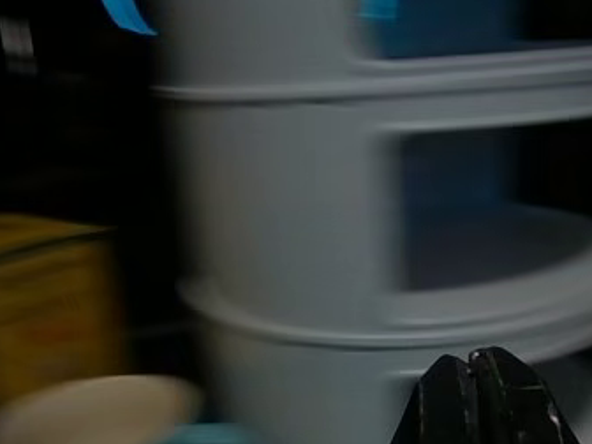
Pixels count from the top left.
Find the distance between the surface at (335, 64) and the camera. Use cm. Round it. I'd estimate 26 centimeters.
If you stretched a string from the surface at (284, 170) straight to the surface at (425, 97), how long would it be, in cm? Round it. I'd say 6 centimeters.
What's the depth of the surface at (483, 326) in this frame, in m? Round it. 0.28 meters or so.
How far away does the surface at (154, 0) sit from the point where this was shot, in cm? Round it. That's 33 centimeters.
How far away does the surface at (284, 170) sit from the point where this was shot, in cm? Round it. Close to 28 centimeters.
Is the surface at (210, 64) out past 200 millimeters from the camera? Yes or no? Yes
